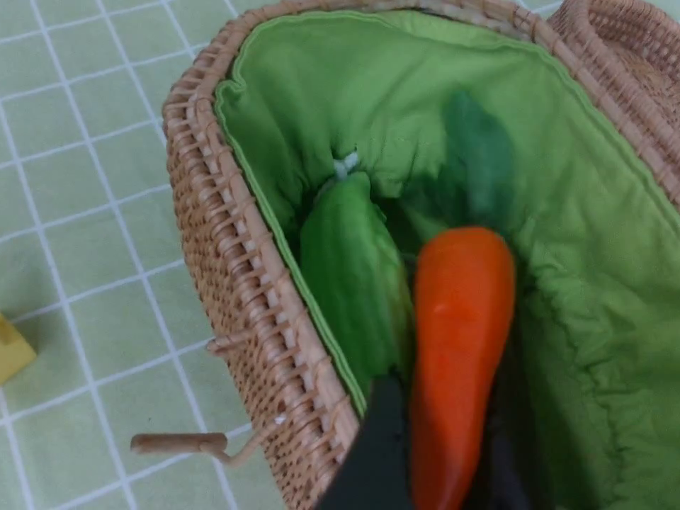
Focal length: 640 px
Prompt: Depth difference? the spot at x=6, y=320 vs. the spot at x=278, y=402. Give it in cm.
Response: 9.6 cm.

Prompt: I want to know how far the spot at x=576, y=348 is from the camera. Give it in cm.
Response: 29.1 cm.

Prompt: Is the spot at x=7, y=425 or the spot at x=145, y=23 the nearer one?
Response: The spot at x=7, y=425.

